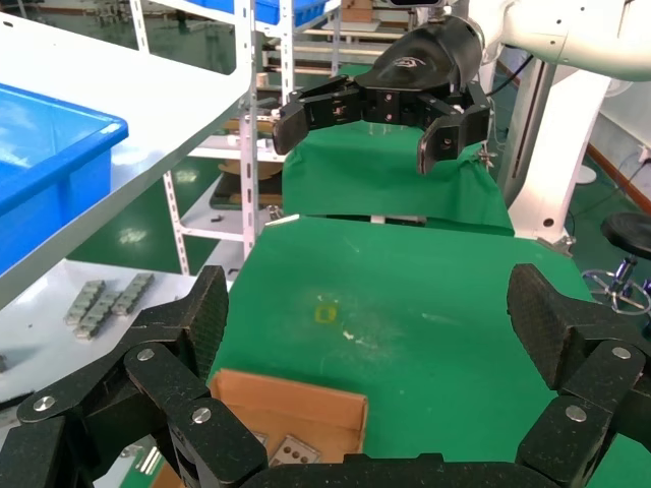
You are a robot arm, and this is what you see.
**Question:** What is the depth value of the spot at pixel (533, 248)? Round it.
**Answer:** 33 inches.

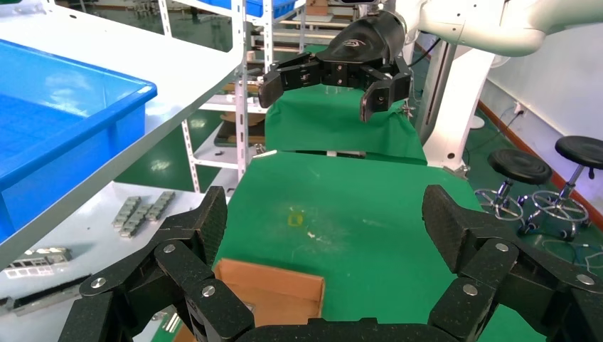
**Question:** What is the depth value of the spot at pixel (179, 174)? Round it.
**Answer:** 89 inches.

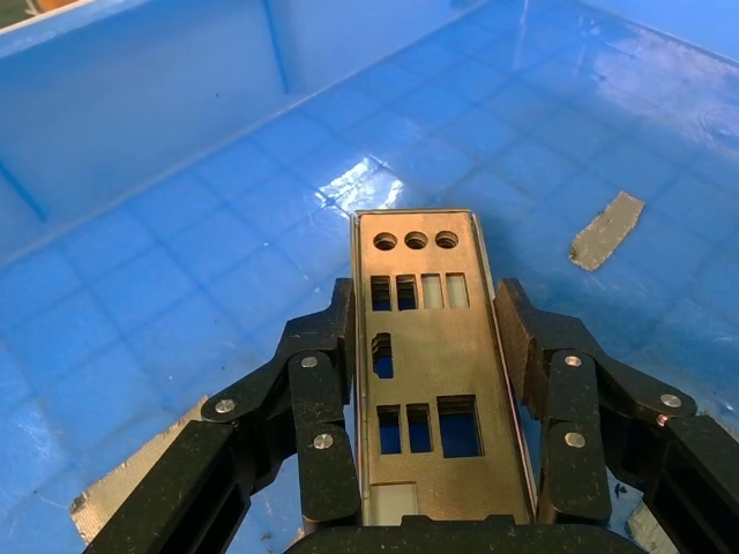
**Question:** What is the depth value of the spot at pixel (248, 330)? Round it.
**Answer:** 8 inches.

